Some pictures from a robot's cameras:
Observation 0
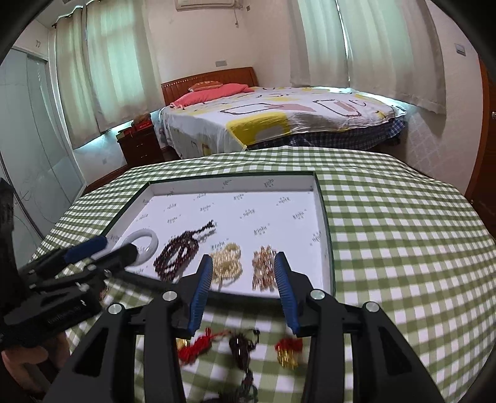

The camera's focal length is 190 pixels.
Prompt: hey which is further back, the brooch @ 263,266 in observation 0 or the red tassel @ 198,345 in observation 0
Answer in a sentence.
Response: As for the brooch @ 263,266 in observation 0 and the red tassel @ 198,345 in observation 0, the farther away is the brooch.

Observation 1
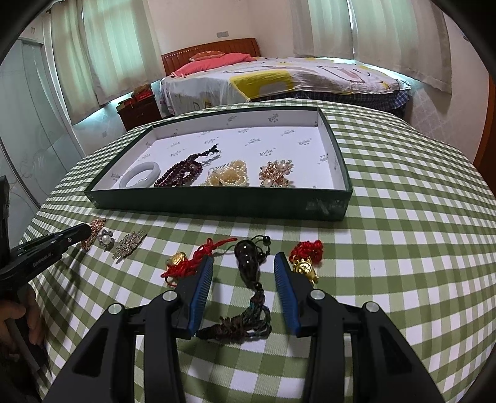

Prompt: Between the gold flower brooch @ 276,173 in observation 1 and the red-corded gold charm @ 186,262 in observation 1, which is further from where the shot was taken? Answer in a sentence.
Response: Between the red-corded gold charm @ 186,262 in observation 1 and the gold flower brooch @ 276,173 in observation 1, the one lying at greater depth is the gold flower brooch.

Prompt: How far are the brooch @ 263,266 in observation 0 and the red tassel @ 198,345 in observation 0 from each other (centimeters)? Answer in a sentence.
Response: As the crow flies, the brooch @ 263,266 in observation 0 to the red tassel @ 198,345 in observation 0 is 10.5 cm.

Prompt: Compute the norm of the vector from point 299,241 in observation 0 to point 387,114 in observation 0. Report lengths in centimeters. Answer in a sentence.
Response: Measured point to point, point 299,241 in observation 0 and point 387,114 in observation 0 are 124.7 cm apart.

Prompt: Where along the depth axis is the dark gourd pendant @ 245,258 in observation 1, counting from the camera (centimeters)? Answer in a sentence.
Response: The dark gourd pendant @ 245,258 in observation 1 is at a depth of 12.9 cm.

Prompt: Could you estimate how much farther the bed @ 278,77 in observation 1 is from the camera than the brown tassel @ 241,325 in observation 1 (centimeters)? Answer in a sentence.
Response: From the camera, the bed @ 278,77 in observation 1 is more distant than the brown tassel @ 241,325 in observation 1 by 39.4 cm.

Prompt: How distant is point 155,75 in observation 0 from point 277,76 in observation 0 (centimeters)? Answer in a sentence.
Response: The distance of point 277,76 in observation 0 from point 155,75 in observation 0 is about 156.6 cm.

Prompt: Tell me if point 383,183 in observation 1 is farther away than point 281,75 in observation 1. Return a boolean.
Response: false

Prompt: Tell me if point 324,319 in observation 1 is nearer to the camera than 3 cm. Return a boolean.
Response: false

